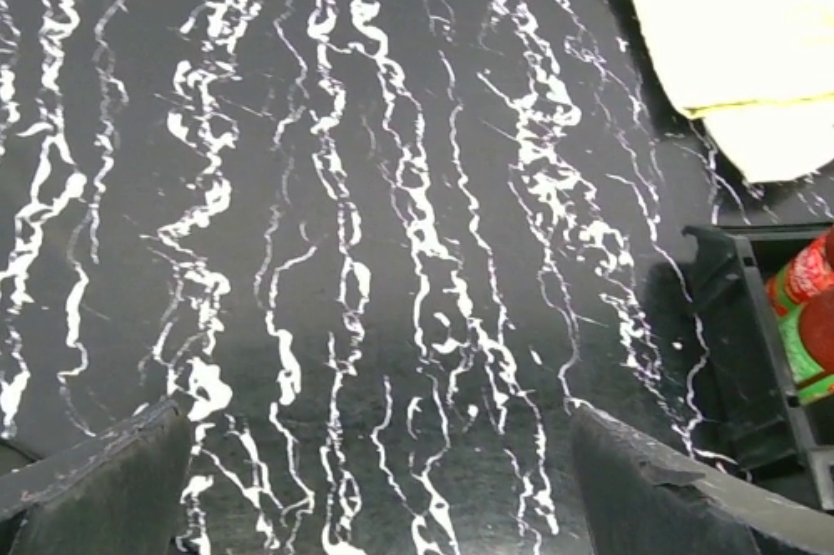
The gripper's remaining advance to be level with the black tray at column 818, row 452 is 3.8 inches.
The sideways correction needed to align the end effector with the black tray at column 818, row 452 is 9.0 inches to the right.
